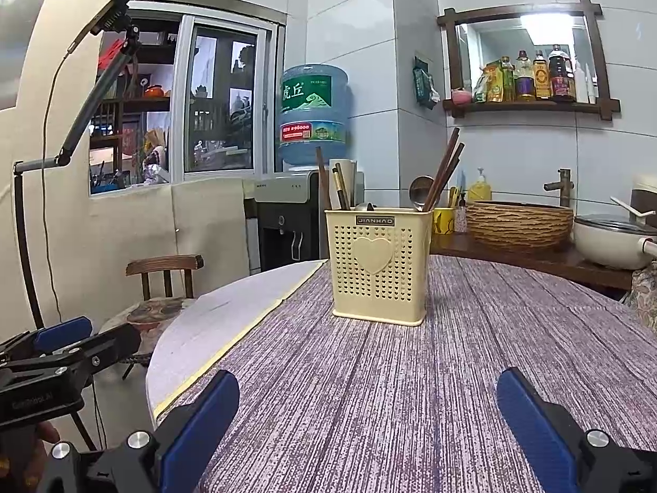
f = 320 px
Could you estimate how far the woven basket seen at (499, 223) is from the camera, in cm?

89.1 cm from the camera.

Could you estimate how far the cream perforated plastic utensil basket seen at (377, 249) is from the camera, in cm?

42.3 cm from the camera.

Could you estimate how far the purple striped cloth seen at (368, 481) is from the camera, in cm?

18.8 cm from the camera.

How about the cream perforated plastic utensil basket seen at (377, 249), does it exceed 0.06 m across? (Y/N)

Y

